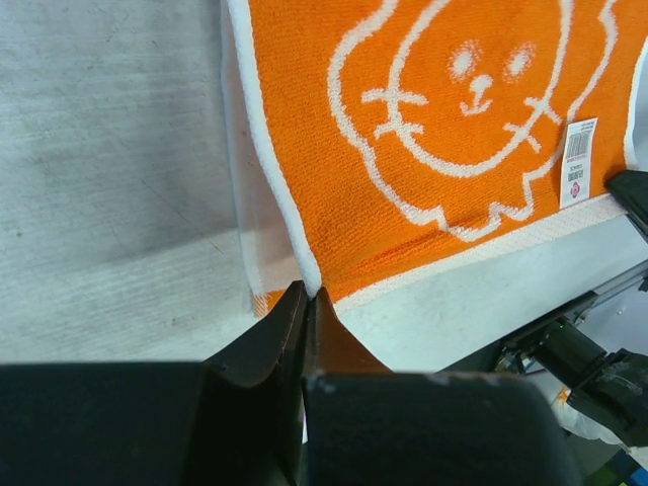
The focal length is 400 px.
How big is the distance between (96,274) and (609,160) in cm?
28.2

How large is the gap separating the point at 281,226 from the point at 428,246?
2.83 inches

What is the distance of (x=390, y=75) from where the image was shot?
0.153 meters

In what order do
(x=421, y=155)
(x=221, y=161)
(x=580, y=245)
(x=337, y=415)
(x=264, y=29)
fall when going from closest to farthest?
1. (x=337, y=415)
2. (x=264, y=29)
3. (x=221, y=161)
4. (x=421, y=155)
5. (x=580, y=245)

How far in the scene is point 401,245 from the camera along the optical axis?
0.184m

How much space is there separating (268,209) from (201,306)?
56 millimetres

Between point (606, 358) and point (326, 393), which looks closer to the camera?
point (326, 393)

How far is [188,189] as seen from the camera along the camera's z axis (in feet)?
0.481

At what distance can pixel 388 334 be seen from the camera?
293mm

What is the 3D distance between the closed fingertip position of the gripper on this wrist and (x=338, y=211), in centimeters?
3.6

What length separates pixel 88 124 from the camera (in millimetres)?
118

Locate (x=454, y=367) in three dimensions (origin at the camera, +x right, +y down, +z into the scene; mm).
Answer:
(136, 123, 407)

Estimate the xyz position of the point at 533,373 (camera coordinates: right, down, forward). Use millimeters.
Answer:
(289, 172, 539)

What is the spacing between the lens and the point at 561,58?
0.197 m

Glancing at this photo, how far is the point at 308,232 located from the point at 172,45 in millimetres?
76

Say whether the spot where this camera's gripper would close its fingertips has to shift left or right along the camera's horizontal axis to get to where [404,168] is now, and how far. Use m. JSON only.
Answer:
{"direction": "right", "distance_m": 0.041}

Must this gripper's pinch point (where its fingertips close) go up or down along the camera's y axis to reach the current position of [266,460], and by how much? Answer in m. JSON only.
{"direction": "down", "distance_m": 0.017}

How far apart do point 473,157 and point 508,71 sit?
0.041 m

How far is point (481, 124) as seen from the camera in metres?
0.190

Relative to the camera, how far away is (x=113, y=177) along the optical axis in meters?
0.130

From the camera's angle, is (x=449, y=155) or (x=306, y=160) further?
(x=449, y=155)

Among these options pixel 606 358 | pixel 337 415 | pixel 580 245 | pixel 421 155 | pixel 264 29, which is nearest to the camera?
pixel 337 415

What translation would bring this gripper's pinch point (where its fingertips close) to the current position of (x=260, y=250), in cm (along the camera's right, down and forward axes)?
(-2.3, -1.6, 3.0)

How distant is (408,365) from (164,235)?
0.257m

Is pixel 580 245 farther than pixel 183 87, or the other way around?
pixel 580 245

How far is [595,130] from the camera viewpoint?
0.752 ft

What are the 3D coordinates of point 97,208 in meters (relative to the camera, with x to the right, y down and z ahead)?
(-0.076, -0.013, 0.133)
